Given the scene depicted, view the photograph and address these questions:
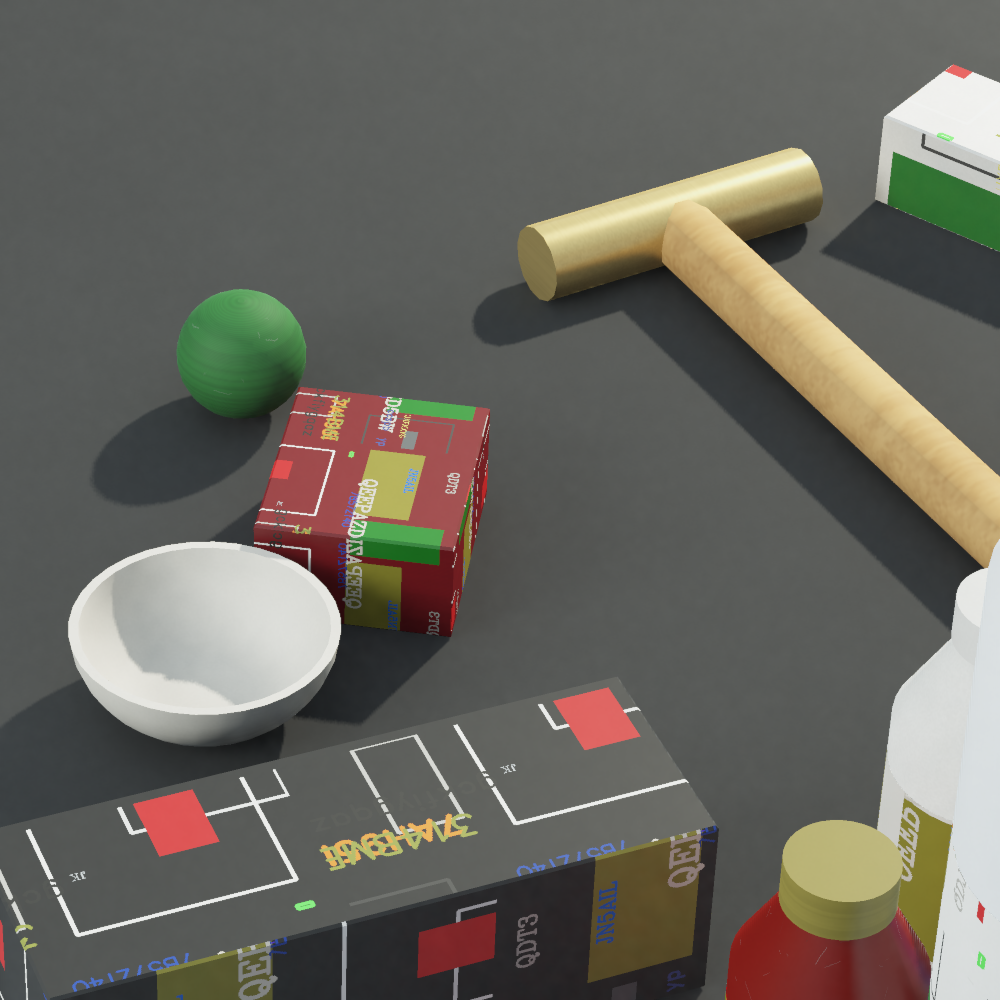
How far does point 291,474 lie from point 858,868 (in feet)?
1.03

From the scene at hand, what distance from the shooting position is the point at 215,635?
1238mm

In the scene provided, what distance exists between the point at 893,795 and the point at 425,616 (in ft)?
0.69

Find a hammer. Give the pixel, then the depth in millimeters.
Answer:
(771,318), 1355 millimeters

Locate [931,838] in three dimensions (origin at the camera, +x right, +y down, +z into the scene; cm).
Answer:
(11.5, 9.1, 107.7)

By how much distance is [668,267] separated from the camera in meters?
1.40

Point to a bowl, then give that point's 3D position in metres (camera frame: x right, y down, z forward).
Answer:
[204,641], at (-0.091, 0.044, 1.238)

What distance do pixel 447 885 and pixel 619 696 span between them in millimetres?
93

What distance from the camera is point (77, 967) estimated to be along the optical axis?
1.04 m

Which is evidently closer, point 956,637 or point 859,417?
point 956,637

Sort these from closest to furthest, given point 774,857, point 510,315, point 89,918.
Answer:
point 89,918 → point 774,857 → point 510,315

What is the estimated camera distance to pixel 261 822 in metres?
1.09

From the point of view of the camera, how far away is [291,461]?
1261 mm

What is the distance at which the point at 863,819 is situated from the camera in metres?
1.19

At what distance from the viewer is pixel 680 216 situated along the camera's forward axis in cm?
139.8

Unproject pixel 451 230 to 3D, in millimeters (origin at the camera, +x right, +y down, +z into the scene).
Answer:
(-17, -96, 1430)

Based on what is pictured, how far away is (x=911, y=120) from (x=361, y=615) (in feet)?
1.02

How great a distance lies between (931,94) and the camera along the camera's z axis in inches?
56.88

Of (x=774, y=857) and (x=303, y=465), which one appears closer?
(x=774, y=857)
